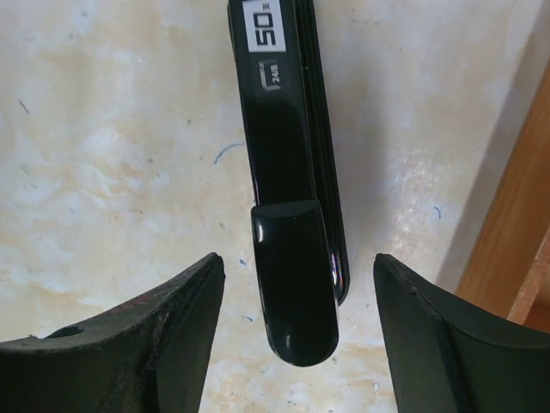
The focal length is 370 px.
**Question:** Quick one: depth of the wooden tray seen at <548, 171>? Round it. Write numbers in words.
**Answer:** Thirteen centimetres.

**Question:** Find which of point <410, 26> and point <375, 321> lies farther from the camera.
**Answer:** Point <375, 321>.

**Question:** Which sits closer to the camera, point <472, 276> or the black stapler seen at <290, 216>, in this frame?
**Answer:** The black stapler seen at <290, 216>.

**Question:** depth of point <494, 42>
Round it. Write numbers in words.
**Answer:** Fifteen centimetres.

